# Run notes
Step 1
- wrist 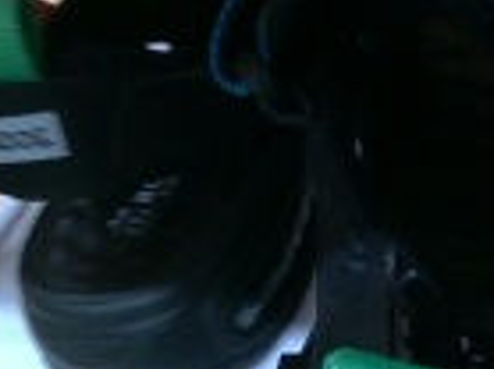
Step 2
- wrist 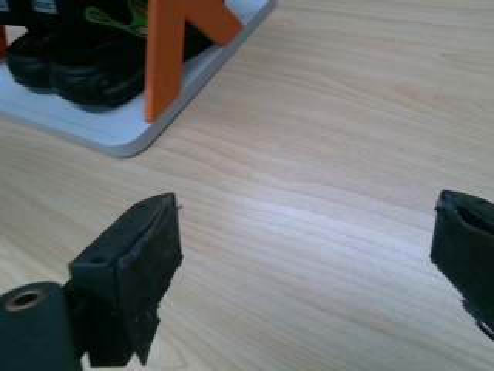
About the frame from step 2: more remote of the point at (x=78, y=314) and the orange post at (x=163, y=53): The orange post at (x=163, y=53)
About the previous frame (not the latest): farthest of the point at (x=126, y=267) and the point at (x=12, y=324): The point at (x=12, y=324)
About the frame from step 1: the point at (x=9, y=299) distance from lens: 25 cm
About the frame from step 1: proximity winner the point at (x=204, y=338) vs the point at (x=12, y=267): The point at (x=204, y=338)
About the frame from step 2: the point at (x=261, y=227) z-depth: 21 cm
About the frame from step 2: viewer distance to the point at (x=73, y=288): 7 cm
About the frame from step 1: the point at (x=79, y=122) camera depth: 16 cm
